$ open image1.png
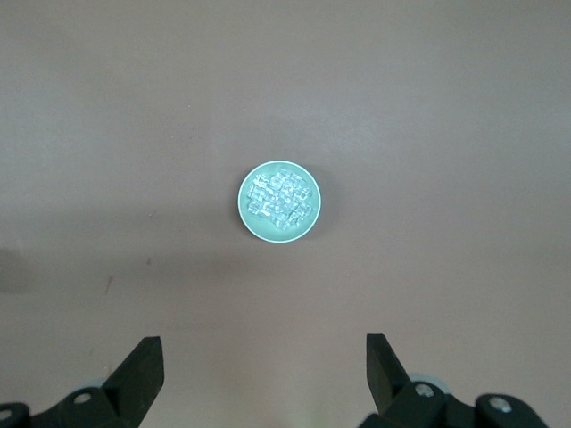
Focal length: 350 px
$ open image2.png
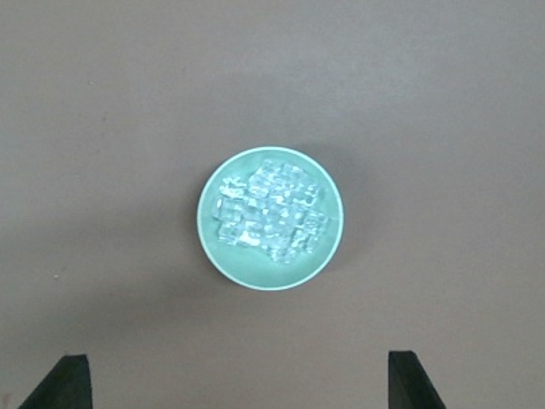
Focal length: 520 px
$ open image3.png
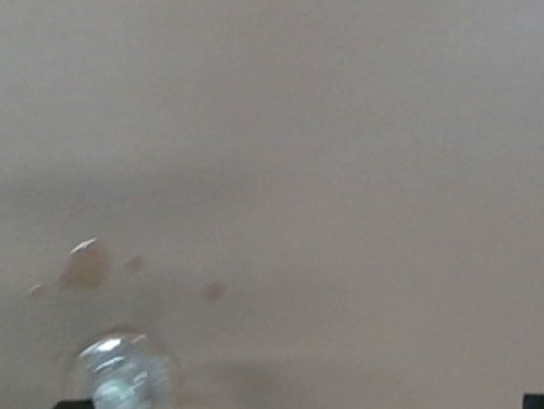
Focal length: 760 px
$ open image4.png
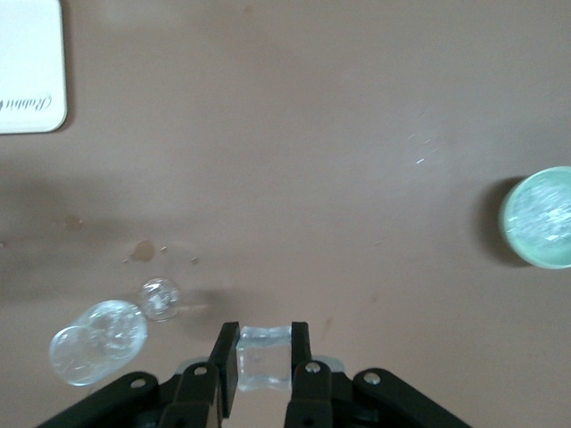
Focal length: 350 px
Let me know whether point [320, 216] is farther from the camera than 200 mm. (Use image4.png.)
yes

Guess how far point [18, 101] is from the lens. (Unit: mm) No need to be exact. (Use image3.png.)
488 mm

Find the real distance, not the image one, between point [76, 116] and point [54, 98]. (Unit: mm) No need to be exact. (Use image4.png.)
45 mm

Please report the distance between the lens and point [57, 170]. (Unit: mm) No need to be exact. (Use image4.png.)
544 mm

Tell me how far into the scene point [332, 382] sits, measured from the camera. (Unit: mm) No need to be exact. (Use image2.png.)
566 mm

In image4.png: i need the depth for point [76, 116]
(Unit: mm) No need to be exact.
538 mm

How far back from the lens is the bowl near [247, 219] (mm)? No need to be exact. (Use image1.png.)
577 mm

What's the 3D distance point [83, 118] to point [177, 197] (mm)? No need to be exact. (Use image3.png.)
76 mm

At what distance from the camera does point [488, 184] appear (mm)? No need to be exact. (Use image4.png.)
511 mm

